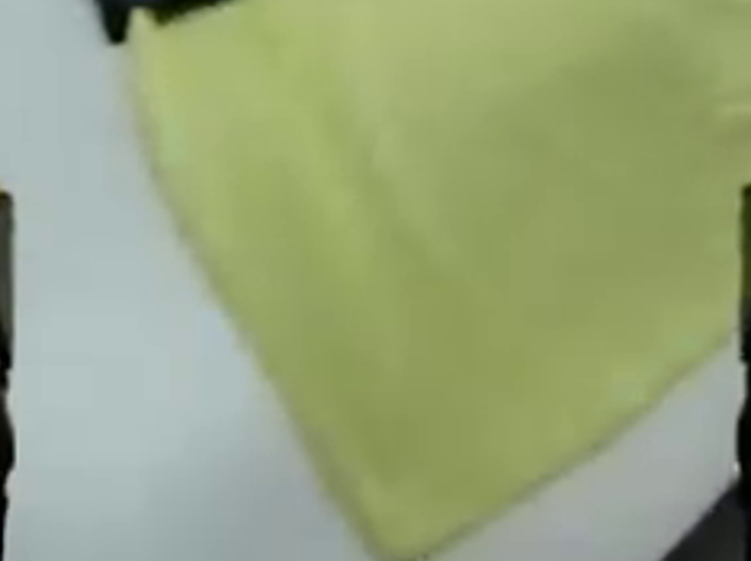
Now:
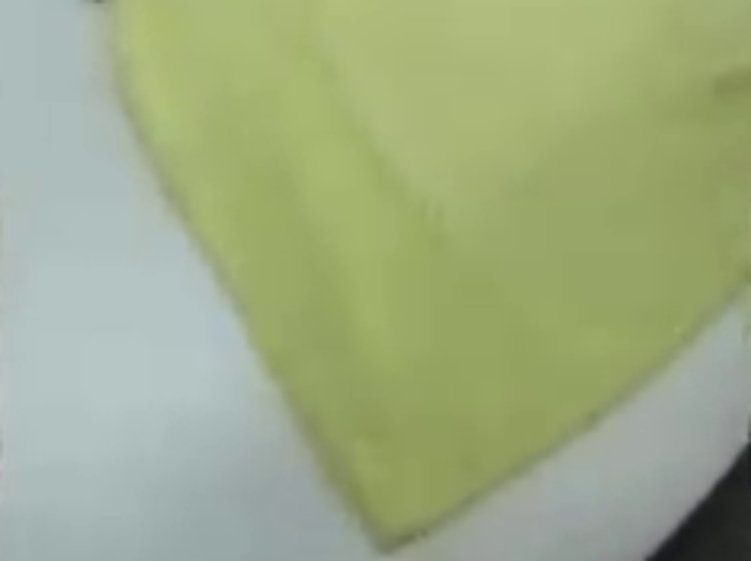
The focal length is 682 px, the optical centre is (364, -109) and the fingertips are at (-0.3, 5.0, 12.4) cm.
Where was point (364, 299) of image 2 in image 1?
[371, 331]
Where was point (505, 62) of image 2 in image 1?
[514, 111]
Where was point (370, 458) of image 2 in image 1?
[374, 478]
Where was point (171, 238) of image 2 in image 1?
[186, 276]
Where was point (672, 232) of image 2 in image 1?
[669, 273]
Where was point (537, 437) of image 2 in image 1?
[536, 464]
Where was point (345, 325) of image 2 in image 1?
[350, 351]
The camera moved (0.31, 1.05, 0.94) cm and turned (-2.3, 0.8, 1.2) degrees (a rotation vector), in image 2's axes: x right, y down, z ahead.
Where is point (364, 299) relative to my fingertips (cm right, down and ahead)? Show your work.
Same point in image 1: (371, 331)
Lens distortion: too large to triangulate
Estimated depth: about 18.6 cm
Right of the camera: about 0.0 cm
Down from the camera: about 12.8 cm
From the fingertips = (right, down, depth) - fingertips = (0.0, 12.8, 18.6) - (-0.3, 5.0, 12.4) = (0.3, 7.8, 6.2) cm
Between the fingers? no
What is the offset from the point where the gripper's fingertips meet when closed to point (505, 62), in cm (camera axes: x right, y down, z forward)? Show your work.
Same point in image 1: (514, 111)
Lens distortion: too large to triangulate
Estimated depth: about 27.1 cm
Right of the camera: about 5.8 cm
Down from the camera: about 7.1 cm
From the fingertips = (right, down, depth) - fingertips = (5.8, 7.1, 27.1) - (-0.3, 5.0, 12.4) = (6.1, 2.1, 14.7) cm
Between the fingers? no
